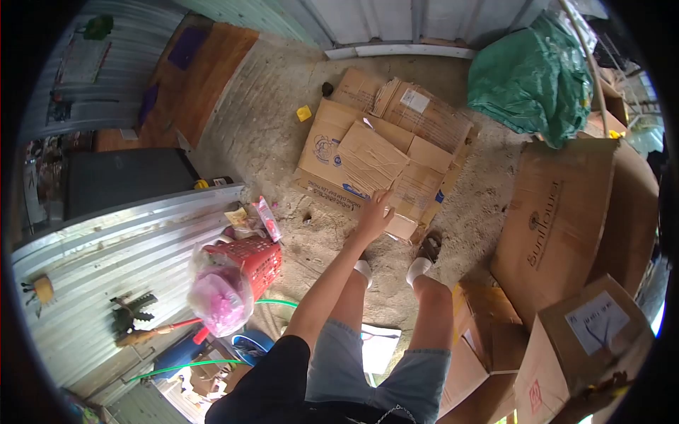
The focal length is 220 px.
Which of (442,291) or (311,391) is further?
(442,291)

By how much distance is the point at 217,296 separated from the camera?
0.622m

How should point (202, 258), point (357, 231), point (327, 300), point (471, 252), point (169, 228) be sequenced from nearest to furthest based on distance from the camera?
point (327, 300) < point (357, 231) < point (169, 228) < point (202, 258) < point (471, 252)

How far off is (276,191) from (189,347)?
1795 mm

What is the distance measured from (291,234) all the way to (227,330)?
0.594 metres

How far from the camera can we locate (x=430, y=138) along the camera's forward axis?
2.439 feet

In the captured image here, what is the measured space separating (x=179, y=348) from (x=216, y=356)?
39.8 cm

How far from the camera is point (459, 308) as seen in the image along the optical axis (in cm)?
78.7

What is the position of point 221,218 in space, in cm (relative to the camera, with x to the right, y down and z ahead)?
(-67.0, 1.8, 106.9)

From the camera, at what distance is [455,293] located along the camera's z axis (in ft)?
2.933

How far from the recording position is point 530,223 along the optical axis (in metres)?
0.559

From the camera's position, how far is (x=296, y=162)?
3.321 ft

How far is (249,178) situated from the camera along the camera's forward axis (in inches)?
42.21

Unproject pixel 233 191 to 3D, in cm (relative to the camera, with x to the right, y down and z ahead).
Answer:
(-56.1, -12.3, 101.4)

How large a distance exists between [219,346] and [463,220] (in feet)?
7.740

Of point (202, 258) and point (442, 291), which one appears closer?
point (442, 291)

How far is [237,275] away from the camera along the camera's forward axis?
0.715 metres

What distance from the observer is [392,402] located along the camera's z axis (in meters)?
0.343

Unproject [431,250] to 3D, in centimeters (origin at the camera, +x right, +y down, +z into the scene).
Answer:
(39.6, 15.7, 90.3)

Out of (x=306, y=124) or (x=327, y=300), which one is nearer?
(x=327, y=300)

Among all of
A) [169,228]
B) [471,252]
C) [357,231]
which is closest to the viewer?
[357,231]

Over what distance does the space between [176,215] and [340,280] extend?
738mm

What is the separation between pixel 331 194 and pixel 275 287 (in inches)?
28.01
